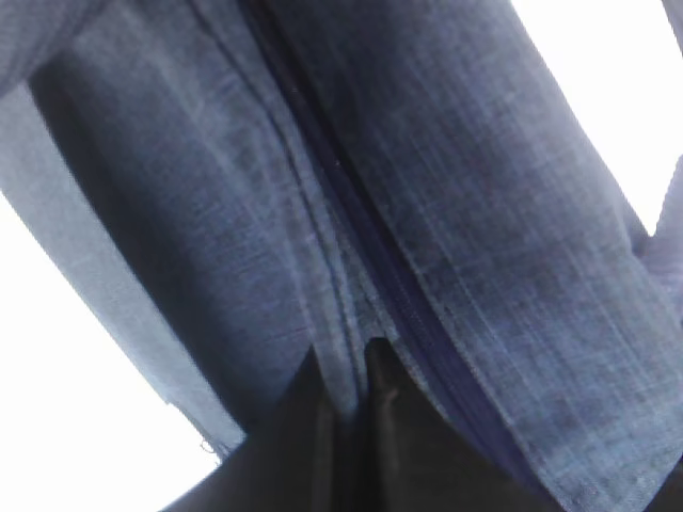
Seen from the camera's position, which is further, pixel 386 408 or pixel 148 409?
pixel 148 409

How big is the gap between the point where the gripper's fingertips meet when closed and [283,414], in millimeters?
37

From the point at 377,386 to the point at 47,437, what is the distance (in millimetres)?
228

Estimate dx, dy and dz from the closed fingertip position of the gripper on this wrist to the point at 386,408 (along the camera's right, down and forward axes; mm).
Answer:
(5, -4, -34)

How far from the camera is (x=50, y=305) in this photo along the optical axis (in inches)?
9.85

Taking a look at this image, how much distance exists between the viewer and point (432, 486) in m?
0.066

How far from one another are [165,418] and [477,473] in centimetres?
22.8

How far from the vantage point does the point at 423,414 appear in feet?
0.280

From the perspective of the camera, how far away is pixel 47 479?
0.255 m

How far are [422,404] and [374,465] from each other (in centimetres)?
1.7

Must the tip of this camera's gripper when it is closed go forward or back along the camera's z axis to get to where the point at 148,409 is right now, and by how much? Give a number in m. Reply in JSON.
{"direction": "forward", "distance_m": 0.141}

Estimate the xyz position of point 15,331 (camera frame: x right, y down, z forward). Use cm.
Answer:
(-15.3, 4.3, 24.9)

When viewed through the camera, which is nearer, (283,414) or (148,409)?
(283,414)

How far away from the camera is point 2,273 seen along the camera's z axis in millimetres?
247

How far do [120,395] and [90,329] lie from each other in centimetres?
3.6

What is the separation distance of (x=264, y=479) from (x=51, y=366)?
0.226 m

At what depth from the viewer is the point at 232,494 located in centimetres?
6.4

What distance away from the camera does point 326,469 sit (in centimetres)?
7.1

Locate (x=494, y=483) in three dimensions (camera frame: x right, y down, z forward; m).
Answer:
(0.019, 0.031, 0.067)

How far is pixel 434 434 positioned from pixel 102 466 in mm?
237

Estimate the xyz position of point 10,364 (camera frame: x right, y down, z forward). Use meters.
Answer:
(-0.156, 0.059, 0.249)

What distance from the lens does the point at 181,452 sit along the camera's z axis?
266mm

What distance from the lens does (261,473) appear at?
0.069 meters
